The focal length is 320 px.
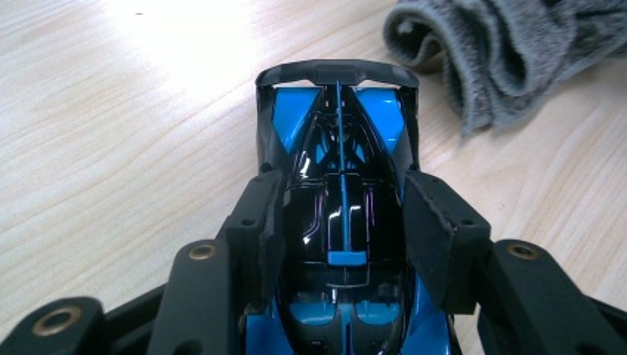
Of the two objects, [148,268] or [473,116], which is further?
[473,116]

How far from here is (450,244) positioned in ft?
0.22

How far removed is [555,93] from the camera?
17.9cm

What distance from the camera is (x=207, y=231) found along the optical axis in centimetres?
13.6

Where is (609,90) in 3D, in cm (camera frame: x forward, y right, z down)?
(18.1, 16.8, -4.9)

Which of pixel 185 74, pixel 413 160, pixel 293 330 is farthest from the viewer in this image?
pixel 185 74

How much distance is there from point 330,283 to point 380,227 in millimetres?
22

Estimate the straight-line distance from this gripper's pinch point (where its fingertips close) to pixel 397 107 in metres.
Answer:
0.04

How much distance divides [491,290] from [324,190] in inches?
2.01

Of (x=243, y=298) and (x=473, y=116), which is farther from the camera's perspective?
(x=473, y=116)

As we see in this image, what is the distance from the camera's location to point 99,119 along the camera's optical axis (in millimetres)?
165

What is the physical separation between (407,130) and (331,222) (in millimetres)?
48

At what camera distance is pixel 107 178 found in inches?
5.83

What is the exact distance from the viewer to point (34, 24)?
202 mm

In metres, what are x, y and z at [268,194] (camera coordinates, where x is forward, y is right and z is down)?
(0.084, -0.012, 0.004)

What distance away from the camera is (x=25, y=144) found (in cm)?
15.7

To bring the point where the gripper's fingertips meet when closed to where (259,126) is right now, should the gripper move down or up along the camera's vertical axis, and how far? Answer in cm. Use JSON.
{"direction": "up", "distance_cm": 2.7}

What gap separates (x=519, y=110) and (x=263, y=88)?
132mm

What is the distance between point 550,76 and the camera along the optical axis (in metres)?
0.16

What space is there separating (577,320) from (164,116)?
0.18 metres

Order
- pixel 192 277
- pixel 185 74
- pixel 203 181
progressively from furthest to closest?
pixel 185 74
pixel 203 181
pixel 192 277

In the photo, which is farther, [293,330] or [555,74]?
[555,74]

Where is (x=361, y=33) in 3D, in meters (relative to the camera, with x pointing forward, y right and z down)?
(0.203, 0.030, -0.092)

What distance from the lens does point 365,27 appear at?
206 millimetres

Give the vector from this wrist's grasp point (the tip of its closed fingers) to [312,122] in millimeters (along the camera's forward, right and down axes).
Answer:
(2, -10, -28)

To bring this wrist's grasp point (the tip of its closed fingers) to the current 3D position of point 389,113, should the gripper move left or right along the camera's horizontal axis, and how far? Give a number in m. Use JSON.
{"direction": "right", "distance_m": 0.019}
